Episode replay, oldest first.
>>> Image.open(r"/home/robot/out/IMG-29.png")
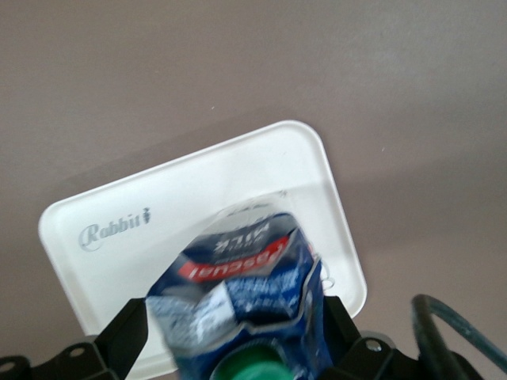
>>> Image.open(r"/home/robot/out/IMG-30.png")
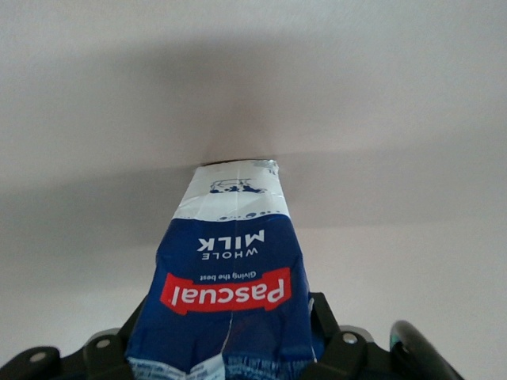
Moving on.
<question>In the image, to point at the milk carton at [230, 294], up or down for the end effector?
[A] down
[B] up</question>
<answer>B</answer>
